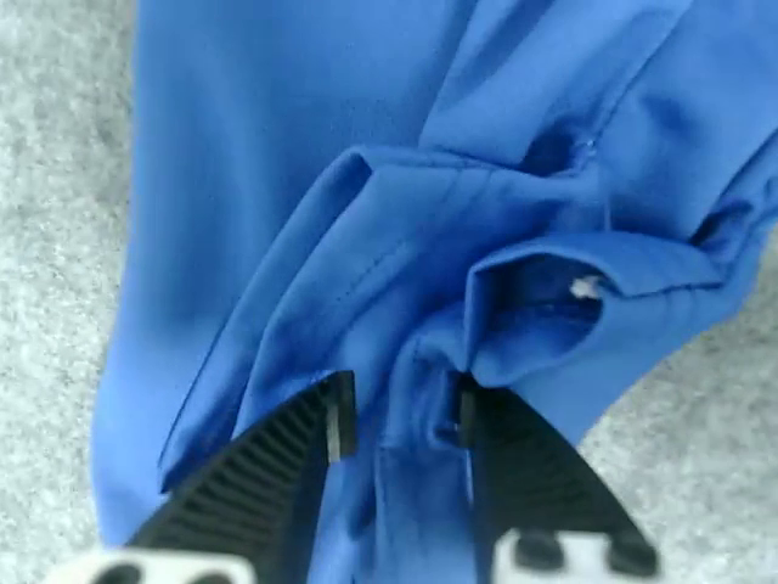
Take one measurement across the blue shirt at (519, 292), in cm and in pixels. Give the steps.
True span ≈ 14.1 cm
Opposite edges: (122, 292), (747, 292)
Span in pixels = 747 - 122 = 625 px
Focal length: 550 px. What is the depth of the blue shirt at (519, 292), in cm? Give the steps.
Distance from the camera = focal length × true span / span in pixels = 550 × 14.1 / 625 = 12.4 cm
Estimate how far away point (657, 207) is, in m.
0.11
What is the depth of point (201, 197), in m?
0.12
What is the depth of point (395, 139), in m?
0.12
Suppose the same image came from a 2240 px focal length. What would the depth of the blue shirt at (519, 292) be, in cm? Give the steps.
Distance from the camera = focal length × true span / span in pixels = 2240 × 14.1 / 625 = 50.5 cm
